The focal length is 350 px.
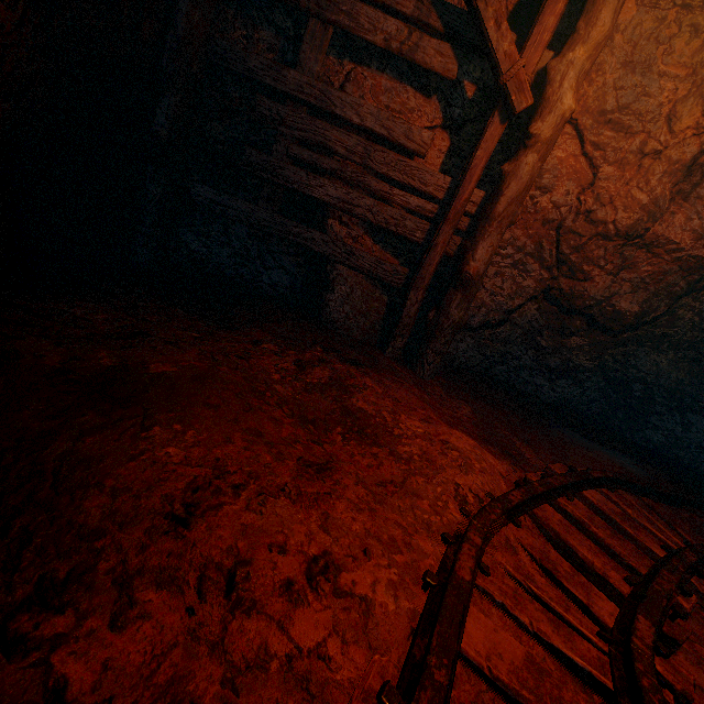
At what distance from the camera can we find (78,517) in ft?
3.76

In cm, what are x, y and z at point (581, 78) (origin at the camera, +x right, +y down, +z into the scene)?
(208, -248, 319)

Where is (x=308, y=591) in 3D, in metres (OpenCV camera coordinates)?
(-0.15, 0.82, 1.20)

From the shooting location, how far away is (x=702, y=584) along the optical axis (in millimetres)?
2205

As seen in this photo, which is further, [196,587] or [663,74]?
[663,74]

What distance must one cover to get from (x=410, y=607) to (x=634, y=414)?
5.49 meters

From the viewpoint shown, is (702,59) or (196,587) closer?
(196,587)

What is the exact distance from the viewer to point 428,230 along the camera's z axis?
3867 mm

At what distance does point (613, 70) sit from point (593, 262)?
192 centimetres

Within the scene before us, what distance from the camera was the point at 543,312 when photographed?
4855 mm

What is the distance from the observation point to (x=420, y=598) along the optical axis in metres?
1.35

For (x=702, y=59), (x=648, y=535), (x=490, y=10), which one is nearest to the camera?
(x=648, y=535)

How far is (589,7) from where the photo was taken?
3035mm

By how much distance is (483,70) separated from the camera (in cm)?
370

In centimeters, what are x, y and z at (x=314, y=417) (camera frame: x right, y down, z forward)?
(-26, 44, 239)

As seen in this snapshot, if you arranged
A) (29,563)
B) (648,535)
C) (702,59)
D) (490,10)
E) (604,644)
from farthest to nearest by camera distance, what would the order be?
(702,59) > (490,10) > (648,535) > (604,644) > (29,563)

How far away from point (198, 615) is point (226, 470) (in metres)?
0.55

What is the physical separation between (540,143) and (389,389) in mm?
2707

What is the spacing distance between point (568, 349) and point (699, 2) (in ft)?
11.8

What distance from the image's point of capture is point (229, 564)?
116cm

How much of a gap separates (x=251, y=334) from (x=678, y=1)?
507cm

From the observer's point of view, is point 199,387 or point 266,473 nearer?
point 266,473

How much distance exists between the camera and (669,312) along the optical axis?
452 centimetres
